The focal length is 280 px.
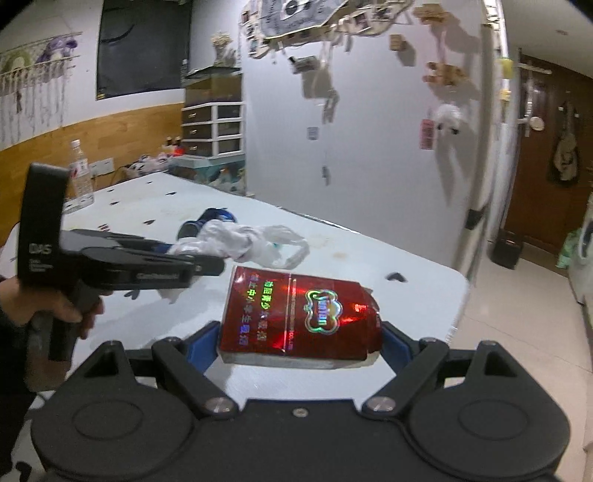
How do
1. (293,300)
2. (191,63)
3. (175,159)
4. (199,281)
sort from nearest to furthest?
(293,300)
(199,281)
(175,159)
(191,63)

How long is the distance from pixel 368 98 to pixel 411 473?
3.378 feet

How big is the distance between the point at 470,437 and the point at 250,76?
1504 millimetres

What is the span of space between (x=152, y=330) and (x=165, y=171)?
1.276m

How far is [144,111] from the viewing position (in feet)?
4.305

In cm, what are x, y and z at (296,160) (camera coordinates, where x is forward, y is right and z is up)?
(118.6, -3.4, 43.3)

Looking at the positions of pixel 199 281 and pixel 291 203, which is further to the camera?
pixel 291 203

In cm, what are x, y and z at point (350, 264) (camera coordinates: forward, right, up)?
(39.8, 6.8, -1.1)

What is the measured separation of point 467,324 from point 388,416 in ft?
5.088

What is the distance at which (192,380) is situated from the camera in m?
0.065

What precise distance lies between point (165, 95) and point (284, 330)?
73.84 inches

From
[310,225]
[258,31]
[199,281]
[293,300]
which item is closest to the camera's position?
[293,300]

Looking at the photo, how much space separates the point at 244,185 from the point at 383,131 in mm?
871

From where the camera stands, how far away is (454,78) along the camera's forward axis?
0.606 m

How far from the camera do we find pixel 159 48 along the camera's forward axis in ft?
4.013

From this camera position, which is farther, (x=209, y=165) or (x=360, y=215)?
(x=209, y=165)

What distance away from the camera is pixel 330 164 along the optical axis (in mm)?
1073

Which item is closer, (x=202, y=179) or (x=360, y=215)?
(x=360, y=215)

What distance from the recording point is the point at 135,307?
30.0 cm

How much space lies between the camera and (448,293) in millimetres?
335

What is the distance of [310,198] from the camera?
1216 millimetres

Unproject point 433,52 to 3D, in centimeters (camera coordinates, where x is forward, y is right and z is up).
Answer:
(61.6, 40.8, 64.6)

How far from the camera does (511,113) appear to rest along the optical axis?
1.616 metres
